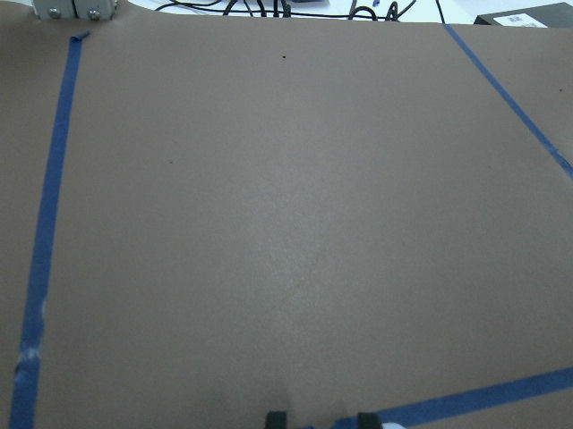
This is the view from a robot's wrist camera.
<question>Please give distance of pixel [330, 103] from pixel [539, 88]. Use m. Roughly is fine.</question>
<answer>approx. 0.24 m</answer>
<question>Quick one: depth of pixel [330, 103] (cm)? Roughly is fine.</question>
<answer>approx. 36 cm</answer>
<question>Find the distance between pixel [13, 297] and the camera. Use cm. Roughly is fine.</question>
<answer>approx. 21 cm</answer>
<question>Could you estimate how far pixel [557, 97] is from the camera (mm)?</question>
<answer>approx. 426 mm</answer>
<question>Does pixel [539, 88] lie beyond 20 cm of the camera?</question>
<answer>yes</answer>
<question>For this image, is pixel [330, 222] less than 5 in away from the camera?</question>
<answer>no</answer>
